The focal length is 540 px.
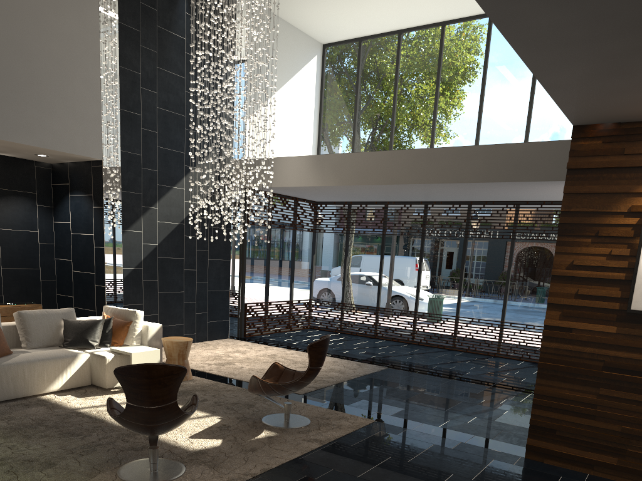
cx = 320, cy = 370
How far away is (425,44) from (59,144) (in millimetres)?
6879

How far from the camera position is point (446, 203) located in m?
10.2

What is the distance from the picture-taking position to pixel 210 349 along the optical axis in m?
9.07

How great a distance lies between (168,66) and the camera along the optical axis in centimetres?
822

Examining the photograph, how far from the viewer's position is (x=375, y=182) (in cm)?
849

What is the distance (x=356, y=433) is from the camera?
528 centimetres

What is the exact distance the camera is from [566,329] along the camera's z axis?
4.53 meters

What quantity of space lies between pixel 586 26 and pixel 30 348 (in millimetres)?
6011

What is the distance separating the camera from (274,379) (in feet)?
18.5

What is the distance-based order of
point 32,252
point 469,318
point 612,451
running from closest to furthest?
point 612,451, point 32,252, point 469,318

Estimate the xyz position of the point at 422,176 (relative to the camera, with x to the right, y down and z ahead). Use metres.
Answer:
(1.52, -2.89, 8.06)

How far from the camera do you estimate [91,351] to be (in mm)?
6296

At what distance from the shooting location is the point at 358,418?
5744mm

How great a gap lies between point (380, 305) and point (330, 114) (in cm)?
415

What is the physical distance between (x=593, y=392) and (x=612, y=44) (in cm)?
267

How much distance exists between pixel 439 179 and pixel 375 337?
13.6 feet

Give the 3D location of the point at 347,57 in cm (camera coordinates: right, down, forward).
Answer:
(54, -634, 1097)

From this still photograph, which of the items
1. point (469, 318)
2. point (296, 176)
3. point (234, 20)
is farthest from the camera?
point (469, 318)

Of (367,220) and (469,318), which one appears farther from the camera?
(367,220)

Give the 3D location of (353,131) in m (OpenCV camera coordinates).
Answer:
(0.68, -4.90, 11.10)

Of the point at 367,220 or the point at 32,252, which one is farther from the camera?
the point at 367,220

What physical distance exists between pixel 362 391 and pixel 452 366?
2.63 m

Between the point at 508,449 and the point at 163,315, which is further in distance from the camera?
the point at 163,315
